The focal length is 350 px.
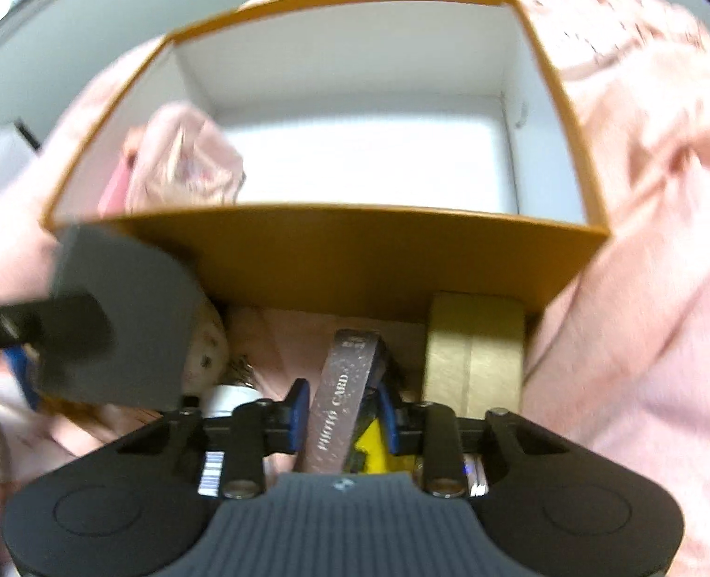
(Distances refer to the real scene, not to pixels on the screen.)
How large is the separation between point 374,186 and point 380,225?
13.9 centimetres

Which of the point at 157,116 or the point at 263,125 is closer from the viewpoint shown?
the point at 157,116

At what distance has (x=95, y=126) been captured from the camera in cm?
18.2

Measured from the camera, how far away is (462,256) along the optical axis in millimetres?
122

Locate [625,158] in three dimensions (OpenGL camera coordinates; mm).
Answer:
(158, 78, -149)

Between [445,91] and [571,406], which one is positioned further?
[445,91]

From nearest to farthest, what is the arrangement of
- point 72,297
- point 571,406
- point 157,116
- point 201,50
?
point 72,297, point 571,406, point 157,116, point 201,50

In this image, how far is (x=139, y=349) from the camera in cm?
12.4

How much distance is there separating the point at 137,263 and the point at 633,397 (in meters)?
0.21

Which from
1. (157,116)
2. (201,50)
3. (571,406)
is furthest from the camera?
(201,50)

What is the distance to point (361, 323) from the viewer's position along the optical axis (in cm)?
20.5

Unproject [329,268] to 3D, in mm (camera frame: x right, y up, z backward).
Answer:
(-11, 9, -151)

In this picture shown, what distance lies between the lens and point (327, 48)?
0.780 ft

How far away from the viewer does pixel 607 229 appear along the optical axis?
3.58 inches

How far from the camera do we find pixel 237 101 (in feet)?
0.99

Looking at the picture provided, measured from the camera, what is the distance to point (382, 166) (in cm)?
24.8

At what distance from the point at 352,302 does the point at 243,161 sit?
6.25 inches

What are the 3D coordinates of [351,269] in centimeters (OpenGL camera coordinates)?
(-0.2, 0.8, -14.7)

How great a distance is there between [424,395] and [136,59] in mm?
443

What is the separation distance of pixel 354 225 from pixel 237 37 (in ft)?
0.79

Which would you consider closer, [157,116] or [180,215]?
[180,215]

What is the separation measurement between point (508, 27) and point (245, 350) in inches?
11.62

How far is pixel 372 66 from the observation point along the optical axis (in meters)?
0.25
